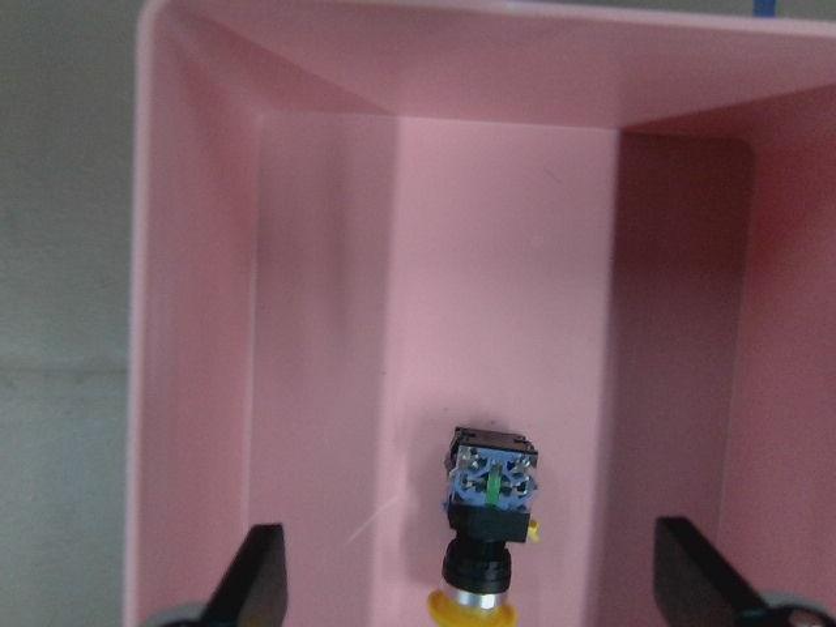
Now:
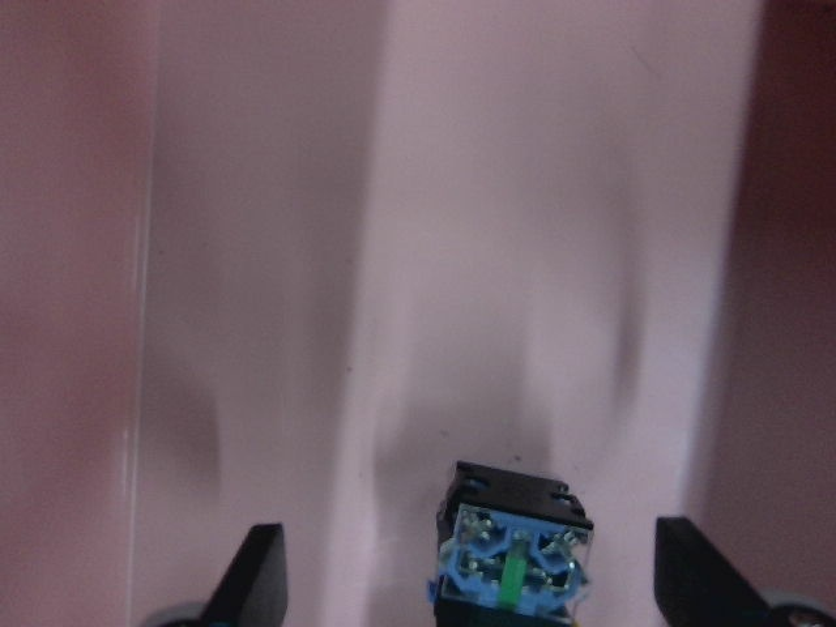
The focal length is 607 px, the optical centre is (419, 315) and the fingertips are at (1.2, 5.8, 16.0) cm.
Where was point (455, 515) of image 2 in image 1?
[456, 454]
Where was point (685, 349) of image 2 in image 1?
[589, 347]
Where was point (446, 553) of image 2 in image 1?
[453, 476]
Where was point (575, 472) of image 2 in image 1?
[528, 429]
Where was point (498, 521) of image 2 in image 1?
[482, 454]
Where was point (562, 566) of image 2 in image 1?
[522, 479]
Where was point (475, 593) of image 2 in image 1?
[472, 499]
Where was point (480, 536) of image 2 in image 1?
[472, 464]
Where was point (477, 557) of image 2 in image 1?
[471, 478]
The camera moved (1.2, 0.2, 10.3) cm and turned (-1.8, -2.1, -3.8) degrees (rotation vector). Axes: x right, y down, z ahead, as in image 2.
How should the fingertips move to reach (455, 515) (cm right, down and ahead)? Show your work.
Match in image 1: (456, 454)
Lens distortion: small
Corrected for the turn = (456, 454) rotated by (1.8, 2.1, 3.8) degrees = (469, 437)
Disparity in y = 437 - 515 = -78 px
Pixels from centre = 437 - 315 = 122 px
Depth = (focal length · move down - pixels from centre · move ahead) / disparity = (607 · 0.2 - 122 · 10.3) / (-78) = (121.4 - 1256.6) / (-78) = -1135.2 / (-78) = 14.6 cm
Right of the camera = (x - centre x) · depth / focal length = (455 - 419) · 14.6 / 607 = 0.9 cm
Down from the camera = (y - centre y) · depth / focal length = (515 - 315) · 14.6 / 607 = 4.8 cm
Offset = (right, down, depth) - fingertips = (0.9, 4.8, 14.6) - (1.2, 5.8, 16.0) = (-0.3, -1.0, -1.4) cm
Between the fingers? maybe
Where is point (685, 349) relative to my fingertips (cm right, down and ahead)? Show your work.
Match in image 1: (589, 347)
Lens distortion: small
Corrected for the turn = (589, 347) rotated by (1.8, 2.1, 3.8) degrees = (611, 340)
Disparity in x = 611 - 685 = -74 px
Pixels from centre = 611 - 419 = 192 px
Depth = (focal length · move right - pixels from centre · move ahead) / disparity = (607 · 1.2 - 192 · 10.3) / (-74) = (728.4 - 1977.6) / (-74) = -1249.2 / (-74) = 16.9 cm
Right of the camera = (x - centre x) · depth / focal length = (685 - 419) · 16.9 / 607 = 7.4 cm
Down from the camera = (y - centre y) · depth / focal length = (349 - 315) · 16.9 / 607 = 0.9 cm
Offset = (right, down, depth) - fingertips = (7.4, 0.9, 16.9) - (1.2, 5.8, 16.0) = (6.2, -4.9, 0.9) cm
Between the fingers? no
